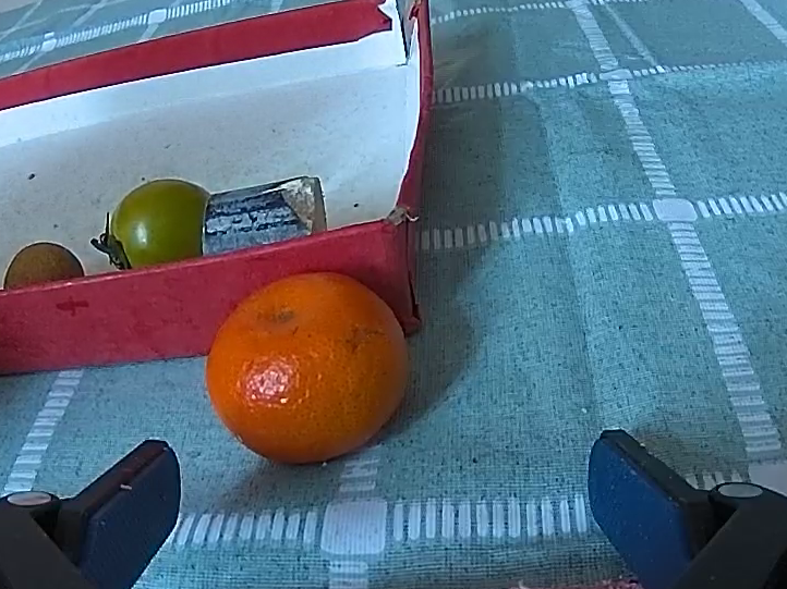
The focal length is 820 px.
Working up from the photo's lower edge, would the small orange at pixel (305, 367) be met sooner than the green tomato at pixel (154, 224)?
yes

In pixel coordinates where y counts downward from the top row, which of the small orange at pixel (305, 367) or the green tomato at pixel (154, 224) has the larger y value?
the small orange

Sweeping across the picture rightward, which of the small orange at pixel (305, 367) or the green tomato at pixel (154, 224) gets touched last?
the small orange

